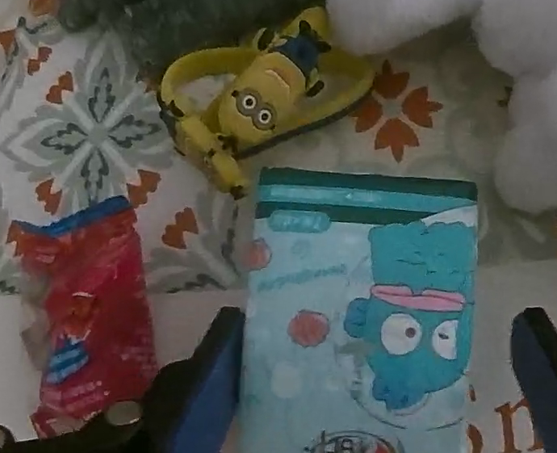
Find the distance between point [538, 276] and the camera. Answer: 12.6 centimeters
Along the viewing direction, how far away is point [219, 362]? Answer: 9.7 centimeters
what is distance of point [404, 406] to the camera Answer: 9.9 centimeters
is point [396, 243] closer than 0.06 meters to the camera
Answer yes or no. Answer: no
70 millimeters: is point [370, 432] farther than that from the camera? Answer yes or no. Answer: yes
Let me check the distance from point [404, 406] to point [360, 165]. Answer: 6.8 centimeters
